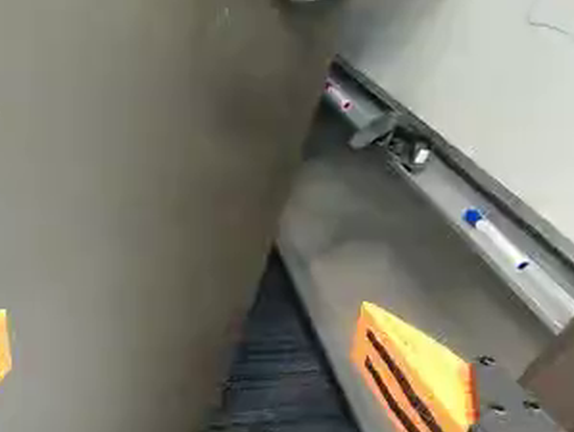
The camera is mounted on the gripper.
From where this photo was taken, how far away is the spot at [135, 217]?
431 mm
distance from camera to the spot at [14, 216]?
331 mm
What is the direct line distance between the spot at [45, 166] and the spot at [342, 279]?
1012 mm
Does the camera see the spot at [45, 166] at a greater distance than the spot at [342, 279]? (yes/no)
no
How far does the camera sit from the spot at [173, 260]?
516 mm
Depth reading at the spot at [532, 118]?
741 mm
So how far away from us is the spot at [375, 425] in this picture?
1153 mm
